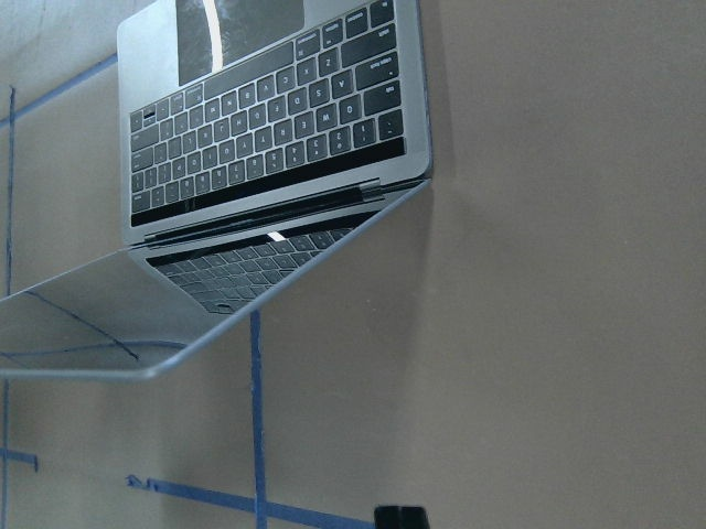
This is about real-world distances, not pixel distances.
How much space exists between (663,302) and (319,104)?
0.233 m

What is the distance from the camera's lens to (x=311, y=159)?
0.342m

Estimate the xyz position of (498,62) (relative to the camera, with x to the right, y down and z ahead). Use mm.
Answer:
(80, -112, 284)

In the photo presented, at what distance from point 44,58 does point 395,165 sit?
49.9cm

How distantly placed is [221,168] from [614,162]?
271 mm

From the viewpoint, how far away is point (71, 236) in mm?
522

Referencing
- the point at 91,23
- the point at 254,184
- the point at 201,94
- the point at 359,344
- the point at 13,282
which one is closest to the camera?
the point at 359,344

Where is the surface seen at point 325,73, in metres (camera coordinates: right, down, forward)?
(-0.019, -0.127, 0.340)

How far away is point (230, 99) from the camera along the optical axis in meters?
0.392

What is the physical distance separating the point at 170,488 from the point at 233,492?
0.238ft

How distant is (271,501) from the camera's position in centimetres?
35.3

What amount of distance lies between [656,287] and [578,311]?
36mm

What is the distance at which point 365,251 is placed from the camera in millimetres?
324

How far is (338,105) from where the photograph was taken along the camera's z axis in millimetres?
333

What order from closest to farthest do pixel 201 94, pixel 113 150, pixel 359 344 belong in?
pixel 359 344, pixel 201 94, pixel 113 150

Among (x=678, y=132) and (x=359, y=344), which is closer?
(x=678, y=132)

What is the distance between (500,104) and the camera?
282mm

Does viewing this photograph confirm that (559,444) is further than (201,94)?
No

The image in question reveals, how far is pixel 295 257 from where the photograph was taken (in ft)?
1.149

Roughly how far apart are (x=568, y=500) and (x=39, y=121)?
2.070 ft

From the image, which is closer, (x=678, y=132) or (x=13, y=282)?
(x=678, y=132)

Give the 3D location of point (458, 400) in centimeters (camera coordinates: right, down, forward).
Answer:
(5.8, 7.7, 28.4)

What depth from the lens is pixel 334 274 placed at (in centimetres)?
33.6
